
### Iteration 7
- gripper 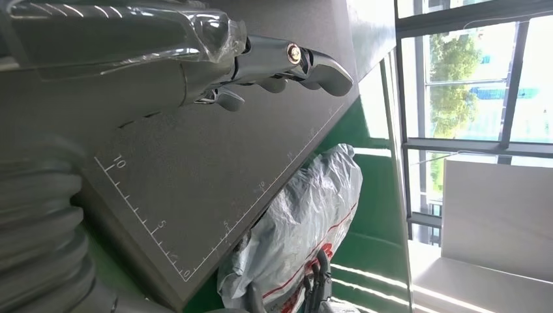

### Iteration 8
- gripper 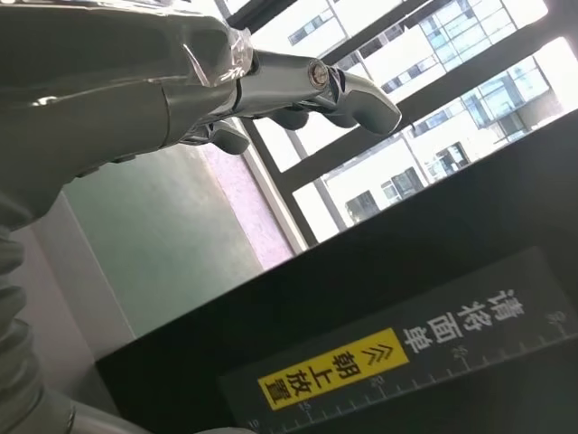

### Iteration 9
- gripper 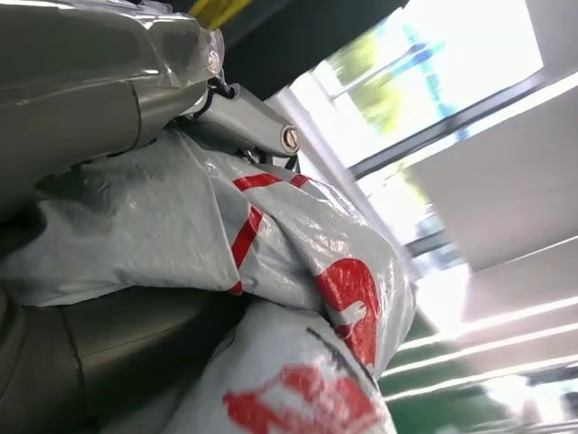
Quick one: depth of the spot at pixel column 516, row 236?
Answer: 3313 mm
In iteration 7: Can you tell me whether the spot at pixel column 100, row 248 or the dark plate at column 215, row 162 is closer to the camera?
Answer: the spot at pixel column 100, row 248
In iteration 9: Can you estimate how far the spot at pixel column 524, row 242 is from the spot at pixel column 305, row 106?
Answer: 2149 mm
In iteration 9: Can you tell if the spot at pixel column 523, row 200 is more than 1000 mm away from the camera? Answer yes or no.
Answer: yes
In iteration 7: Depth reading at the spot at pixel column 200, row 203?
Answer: 213 mm
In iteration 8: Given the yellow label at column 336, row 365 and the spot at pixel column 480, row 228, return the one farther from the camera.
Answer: the yellow label at column 336, row 365
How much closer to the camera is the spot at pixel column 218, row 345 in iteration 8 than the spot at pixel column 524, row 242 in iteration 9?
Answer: 3053 mm
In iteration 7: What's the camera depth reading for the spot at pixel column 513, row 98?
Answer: 2375 mm
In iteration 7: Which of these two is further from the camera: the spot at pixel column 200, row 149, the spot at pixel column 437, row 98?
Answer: the spot at pixel column 437, row 98
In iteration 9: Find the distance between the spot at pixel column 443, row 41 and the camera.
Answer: 2624 mm
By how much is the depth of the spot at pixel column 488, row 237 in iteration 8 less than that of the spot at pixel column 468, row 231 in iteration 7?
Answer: 2836 mm
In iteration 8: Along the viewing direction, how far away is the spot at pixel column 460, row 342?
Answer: 210 mm
